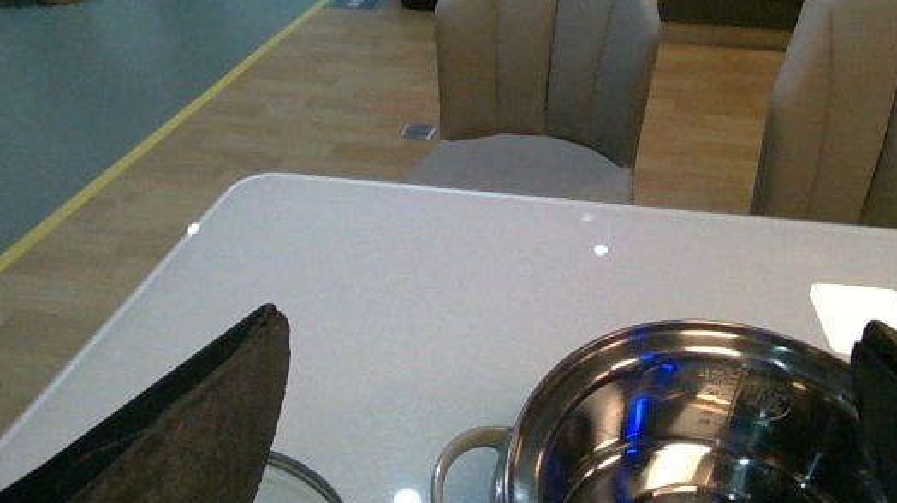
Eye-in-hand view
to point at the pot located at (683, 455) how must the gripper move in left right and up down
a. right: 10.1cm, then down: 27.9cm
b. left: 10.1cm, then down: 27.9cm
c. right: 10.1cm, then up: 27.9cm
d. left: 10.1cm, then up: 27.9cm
a. right: 10.1cm, then down: 27.9cm
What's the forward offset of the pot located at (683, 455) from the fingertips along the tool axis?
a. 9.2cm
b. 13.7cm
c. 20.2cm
c. 20.2cm
